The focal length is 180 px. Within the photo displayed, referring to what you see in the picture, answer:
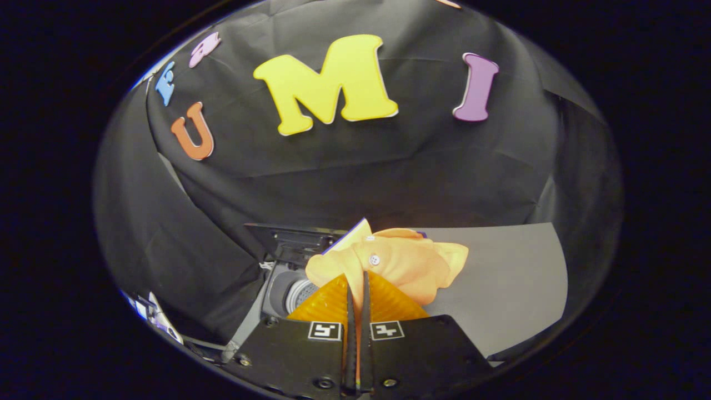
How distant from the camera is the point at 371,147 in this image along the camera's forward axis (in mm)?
548

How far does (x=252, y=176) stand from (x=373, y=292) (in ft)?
2.56

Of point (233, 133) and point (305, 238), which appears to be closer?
point (305, 238)

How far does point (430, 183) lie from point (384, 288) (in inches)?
25.01

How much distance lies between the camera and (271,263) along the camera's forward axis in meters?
1.28

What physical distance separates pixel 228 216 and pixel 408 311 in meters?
1.24

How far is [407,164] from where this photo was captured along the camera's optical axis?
60.2 centimetres

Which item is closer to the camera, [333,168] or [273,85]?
[273,85]

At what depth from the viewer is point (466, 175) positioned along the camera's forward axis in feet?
2.02

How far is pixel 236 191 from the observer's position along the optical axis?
0.76 m

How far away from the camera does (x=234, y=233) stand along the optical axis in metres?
1.00

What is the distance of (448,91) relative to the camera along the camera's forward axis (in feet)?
1.18

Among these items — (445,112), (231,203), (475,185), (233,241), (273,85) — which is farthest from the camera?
(233,241)

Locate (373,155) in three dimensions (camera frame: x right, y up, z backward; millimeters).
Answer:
(43, 177, -576)

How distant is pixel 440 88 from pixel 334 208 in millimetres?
701

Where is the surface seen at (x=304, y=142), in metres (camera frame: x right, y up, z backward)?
(-0.183, 0.226, -0.538)

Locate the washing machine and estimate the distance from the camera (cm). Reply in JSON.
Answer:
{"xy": [289, 277], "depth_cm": 52.9}

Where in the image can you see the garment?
[400, 261]

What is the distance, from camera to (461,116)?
42.1cm

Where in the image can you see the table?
(510, 277)
